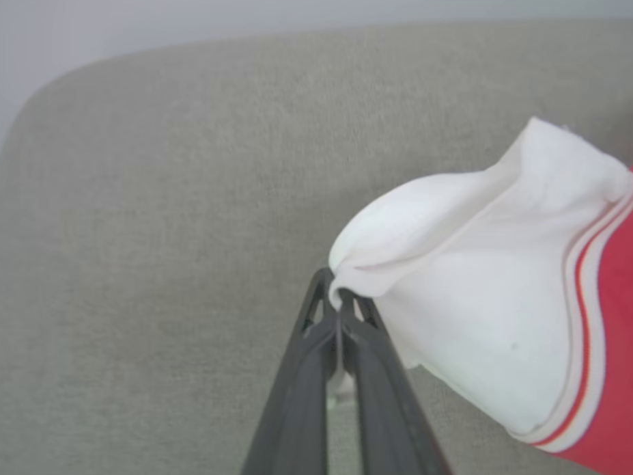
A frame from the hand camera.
### what is distance of the spot at (x=461, y=445) to the camera
[a] 11.6 centimeters [b] 17.9 centimeters
b

### i need the depth for the spot at (x=621, y=59)
[a] 25.7 centimeters [b] 40.8 centimeters [c] 64.8 centimeters
a

### Figure out whether the spot at (x=255, y=288) or the spot at (x=98, y=155) is nearer the camera.
[a] the spot at (x=255, y=288) [b] the spot at (x=98, y=155)
a

### How far from the camera would you say the spot at (x=185, y=206) is?
[a] 47.0 centimeters [b] 89.9 centimeters [c] 24.6 centimeters
c

### Based on this photo, what's the distance between the spot at (x=255, y=288) and the spot at (x=146, y=207)?
[a] 10.6 centimeters [b] 5.3 centimeters
a

